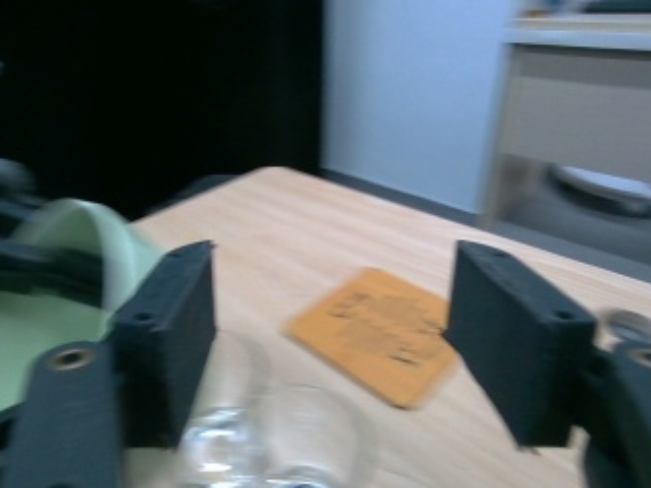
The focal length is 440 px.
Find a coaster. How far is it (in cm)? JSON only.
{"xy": [373, 326], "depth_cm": 41.1}
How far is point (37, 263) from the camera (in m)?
0.193
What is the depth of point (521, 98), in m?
1.410
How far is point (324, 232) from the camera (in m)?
0.567
